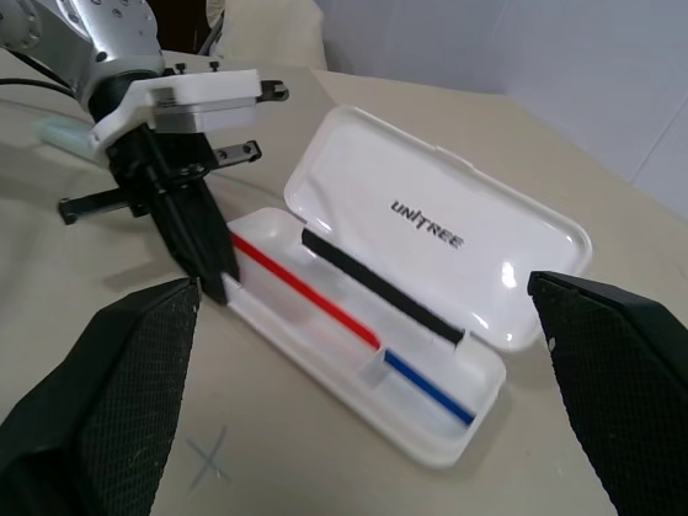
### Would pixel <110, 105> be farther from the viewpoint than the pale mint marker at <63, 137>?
No

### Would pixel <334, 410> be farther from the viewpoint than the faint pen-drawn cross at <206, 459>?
Yes

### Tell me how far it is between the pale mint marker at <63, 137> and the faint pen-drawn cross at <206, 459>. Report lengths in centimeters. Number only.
27.4

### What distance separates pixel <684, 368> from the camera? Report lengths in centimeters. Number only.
6.4

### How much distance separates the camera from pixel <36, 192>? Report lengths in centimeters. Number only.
31.1

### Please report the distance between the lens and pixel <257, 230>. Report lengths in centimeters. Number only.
35.3

